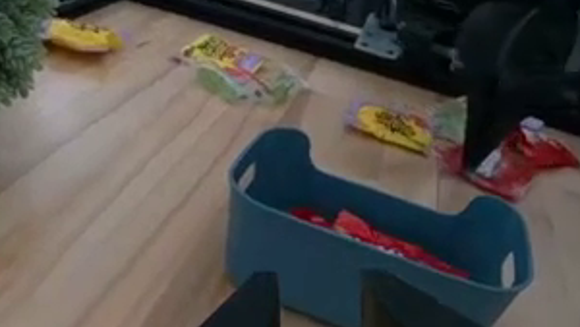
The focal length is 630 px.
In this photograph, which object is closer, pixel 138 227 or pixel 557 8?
pixel 138 227

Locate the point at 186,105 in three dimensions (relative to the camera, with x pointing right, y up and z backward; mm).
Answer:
(-87, 48, -520)

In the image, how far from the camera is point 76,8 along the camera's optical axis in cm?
64.7

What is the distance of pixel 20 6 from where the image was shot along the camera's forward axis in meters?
0.35

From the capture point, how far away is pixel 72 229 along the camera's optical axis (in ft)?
1.11

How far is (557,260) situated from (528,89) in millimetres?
121

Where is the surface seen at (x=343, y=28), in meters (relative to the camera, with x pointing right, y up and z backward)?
(0.066, 0.172, -0.815)

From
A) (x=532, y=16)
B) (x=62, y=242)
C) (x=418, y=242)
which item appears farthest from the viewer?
(x=532, y=16)

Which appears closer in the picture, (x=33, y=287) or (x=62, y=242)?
(x=33, y=287)

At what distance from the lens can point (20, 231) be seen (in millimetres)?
324

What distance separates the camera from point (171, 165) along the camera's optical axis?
425 millimetres

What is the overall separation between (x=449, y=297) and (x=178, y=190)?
186mm

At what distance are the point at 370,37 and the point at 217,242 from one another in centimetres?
47.5

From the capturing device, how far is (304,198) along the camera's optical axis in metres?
0.40

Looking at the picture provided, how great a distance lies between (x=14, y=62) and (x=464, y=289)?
259 mm

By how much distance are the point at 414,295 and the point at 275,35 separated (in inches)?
26.21

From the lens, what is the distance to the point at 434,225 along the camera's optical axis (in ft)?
1.28

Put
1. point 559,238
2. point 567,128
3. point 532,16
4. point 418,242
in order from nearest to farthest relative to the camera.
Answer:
point 418,242
point 532,16
point 559,238
point 567,128

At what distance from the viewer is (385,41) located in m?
0.77

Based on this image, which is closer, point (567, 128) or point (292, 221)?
point (292, 221)

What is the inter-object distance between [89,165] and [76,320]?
0.14m

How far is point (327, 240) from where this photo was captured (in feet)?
0.97

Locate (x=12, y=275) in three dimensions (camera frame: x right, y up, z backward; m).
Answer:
(-0.134, -0.054, -0.293)
